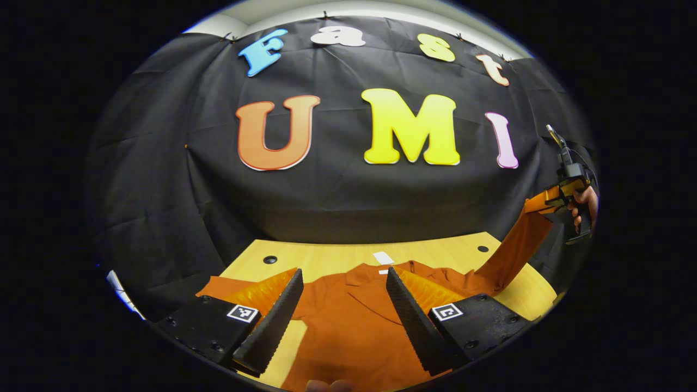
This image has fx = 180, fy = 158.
Taking depth into account, the rust-orange knit garment at pixel (x=348, y=321) and point (x=381, y=215) are 40.8 centimetres apart.
The estimated distance from point (x=276, y=189) to point (x=319, y=317) is 46.2 centimetres.
The camera is separated from the rust-orange knit garment at pixel (x=348, y=321) by 28.5 centimetres.
The distance from point (x=416, y=83) to point (x=434, y=111) is 14.5 centimetres.
